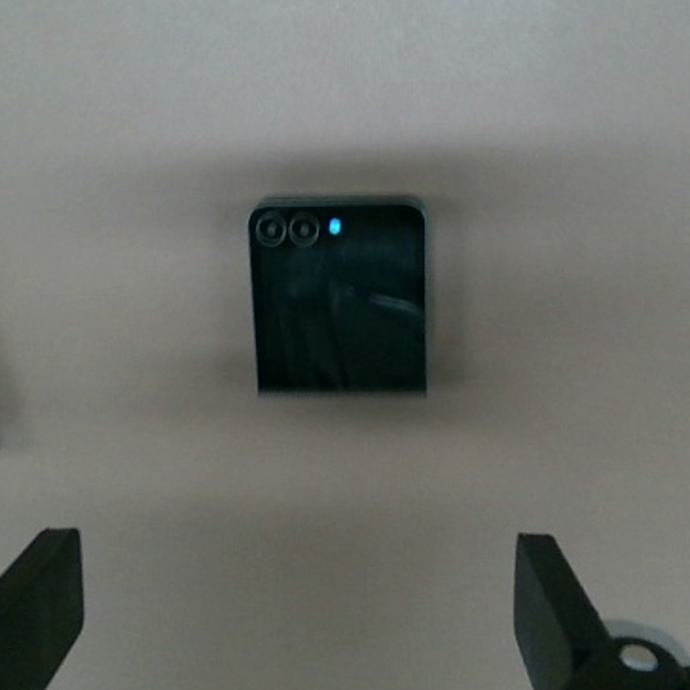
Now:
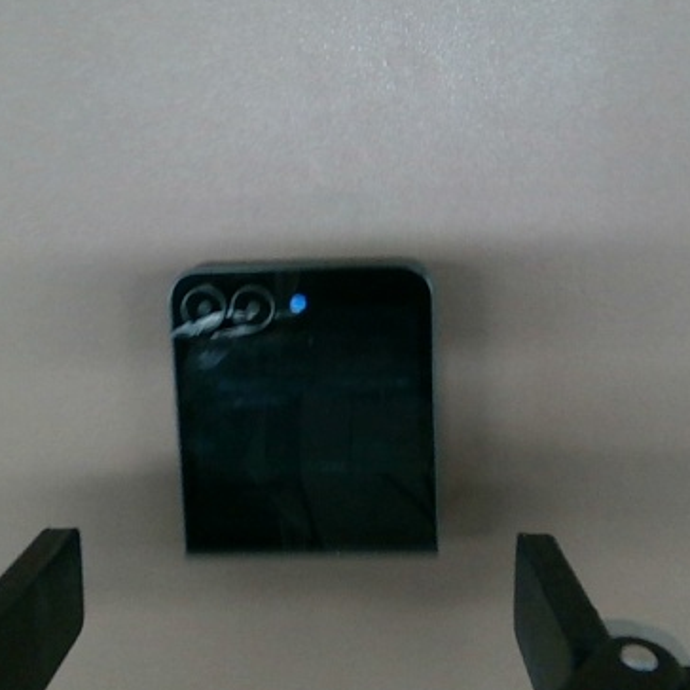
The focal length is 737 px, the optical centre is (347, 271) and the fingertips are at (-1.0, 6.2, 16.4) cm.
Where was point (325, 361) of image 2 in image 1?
[353, 265]
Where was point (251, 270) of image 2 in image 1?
[303, 204]
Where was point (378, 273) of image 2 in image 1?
[388, 207]
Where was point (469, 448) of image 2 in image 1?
[453, 318]
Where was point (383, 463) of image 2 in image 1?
[392, 333]
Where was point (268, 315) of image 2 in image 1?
[315, 234]
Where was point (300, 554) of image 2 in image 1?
[334, 392]
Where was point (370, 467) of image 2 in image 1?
[383, 335]
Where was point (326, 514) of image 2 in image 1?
[353, 364]
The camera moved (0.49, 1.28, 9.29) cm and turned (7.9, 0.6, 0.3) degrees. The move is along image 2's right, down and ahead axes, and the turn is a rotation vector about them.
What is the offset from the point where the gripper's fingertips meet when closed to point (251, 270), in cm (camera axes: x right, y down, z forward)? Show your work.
Match in image 1: (303, 204)
Lens distortion: small
With the camera's turn undone = (303, 204) rotated by (-7.9, -0.6, -0.3) degrees = (295, 306)
Disparity in x = 295 − 251 = 44 px
Pixels from centre = 295 − 347 = -52 px
Depth = (focal length × move right − pixels from centre × move ahead) / disparity = (737 × 0.49 − (-52) × 9.29) / 44 = (361.13 − (-483.08)) / 44 = 844.21 / 44 = 19.2 cm
Right of the camera = (x − centre x) × depth / focal length = (251 − 347) × 19.2 / 737 = -2.5 cm
Down from the camera = (y − centre y) × depth / focal length = (270 − 271) × 19.2 / 737 = 0.0 cm
From the fingertips = (right, down, depth) − fingertips = (-2.5, 0.0, 19.2) − (-1.0, 6.2, 16.4) = (-1.5, -6.2, 2.8) cm
Between the fingers? no
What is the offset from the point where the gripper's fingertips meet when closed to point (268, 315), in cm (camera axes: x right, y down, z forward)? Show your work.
Match in image 1: (315, 234)
Lens distortion: small
With the camera's turn undone = (315, 234) rotated by (-7.9, -0.6, -0.3) degrees = (307, 336)
Disparity in x = 307 − 268 = 39 px
Pixels from centre = 307 − 347 = -40 px
Depth = (focal length × move right − pixels from centre × move ahead) / disparity = (737 × 0.49 − (-40) × 9.29) / 39 = (361.13 − (-371.6)) / 39 = 732.73 / 39 = 18.8 cm
Right of the camera = (x − centre x) × depth / focal length = (268 − 347) × 18.8 / 737 = -2.0 cm
Down from the camera = (y − centre y) × depth / focal length = (315 − 271) × 18.8 / 737 = 1.1 cm
From the fingertips = (right, down, depth) − fingertips = (-2.0, 1.1, 18.8) − (-1.0, 6.2, 16.4) = (-1.0, -5.1, 2.4) cm
Between the fingers? no
